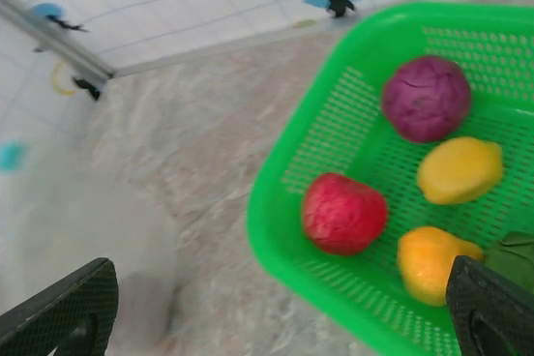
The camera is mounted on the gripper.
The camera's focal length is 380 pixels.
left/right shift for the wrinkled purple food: Right by 13 centimetres.
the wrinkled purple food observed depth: 32 centimetres.
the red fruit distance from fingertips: 22 centimetres.
